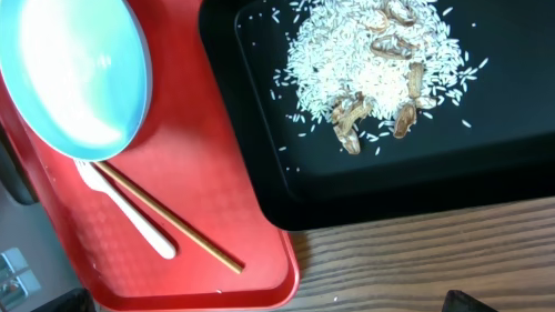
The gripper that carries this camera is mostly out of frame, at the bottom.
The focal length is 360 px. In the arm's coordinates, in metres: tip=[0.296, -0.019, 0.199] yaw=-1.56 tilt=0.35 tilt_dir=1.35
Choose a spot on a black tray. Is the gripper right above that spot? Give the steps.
Black tray: at (541, 148)
Spot straight below the gripper: (357, 135)
Error right in the image: about 0.120 m
Error up in the image: about 0.002 m
Image right, in the arm's axes = (cos(yaw), sin(yaw)) = (cos(-1.56), sin(-1.56)) = (0.011, -1.000)
Image up, in the arm's axes = (-sin(yaw), cos(yaw)) = (1.000, 0.011)
Move = error right * image right + error up * image up = 0.120 * (0.011, -1.000) + 0.002 * (1.000, 0.011) = (0.003, -0.120) m
Goal = tip + move = (0.296, -0.019) + (0.003, -0.120) = (0.299, -0.139) m
Distance to move = sqrt(0.003^2 + (-0.120)^2) = 0.120 m
Lined up (within 0.02 m)? 0.120 >= 0.02, so no
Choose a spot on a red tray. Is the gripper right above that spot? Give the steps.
Red tray: at (180, 160)
Spot straight below the gripper: (357, 135)
Error right in the image: about -0.165 m
Error up in the image: about -0.041 m
Image right, in the arm's axes = (cos(yaw), sin(yaw)) = (cos(-1.56), sin(-1.56)) = (0.011, -1.000)
Image up, in the arm's axes = (-sin(yaw), cos(yaw)) = (1.000, 0.011)
Move = error right * image right + error up * image up = -0.165 * (0.011, -1.000) + (-0.041) * (1.000, 0.011) = (-0.043, 0.165) m
Goal = tip + move = (0.296, -0.019) + (-0.043, 0.165) = (0.253, 0.146) m
Distance to move = sqrt((-0.043)^2 + 0.165^2) = 0.171 m
Lined up (within 0.02 m)? 0.171 >= 0.02, so no
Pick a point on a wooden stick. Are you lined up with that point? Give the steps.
Wooden stick: at (101, 164)
Spot straight below the gripper: (357, 135)
Error right in the image: about -0.261 m
Error up in the image: about -0.055 m
Image right, in the arm's axes = (cos(yaw), sin(yaw)) = (cos(-1.56), sin(-1.56)) = (0.011, -1.000)
Image up, in the arm's axes = (-sin(yaw), cos(yaw)) = (1.000, 0.011)
Move = error right * image right + error up * image up = -0.261 * (0.011, -1.000) + (-0.055) * (1.000, 0.011) = (-0.058, 0.260) m
Goal = tip + move = (0.296, -0.019) + (-0.058, 0.260) = (0.238, 0.241) m
Distance to move = sqrt((-0.058)^2 + 0.260^2) = 0.266 m
Lined up (within 0.02 m)? 0.266 >= 0.02, so no
